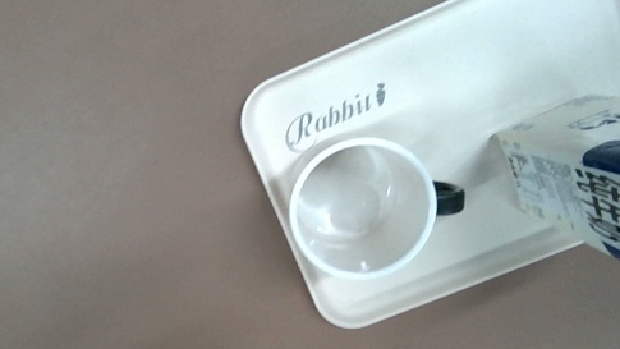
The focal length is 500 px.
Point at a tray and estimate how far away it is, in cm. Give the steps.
Position in the image: (528, 28)
Opposite edges: (421, 13), (529, 263)
Size in the image = √((529 - 421)² + (263 - 13)²) = 272 px
True size ≈ 22.2 cm
Depth = focal length · true size / size in the image = 500 · 22.2 / 272 = 40.8 cm
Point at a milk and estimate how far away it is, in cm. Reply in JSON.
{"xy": [591, 175], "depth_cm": 28.4}
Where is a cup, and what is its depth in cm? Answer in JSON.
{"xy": [362, 205], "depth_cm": 41.1}
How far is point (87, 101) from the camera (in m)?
0.399
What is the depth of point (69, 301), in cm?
44.1
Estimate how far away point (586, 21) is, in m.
0.372
